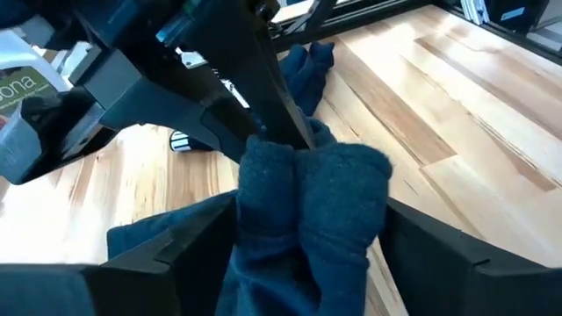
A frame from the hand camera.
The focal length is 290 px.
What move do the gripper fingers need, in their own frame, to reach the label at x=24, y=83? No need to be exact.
326 millimetres to the left / 26 millimetres up / 256 millimetres forward
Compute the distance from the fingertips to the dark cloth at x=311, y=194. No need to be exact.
19 millimetres
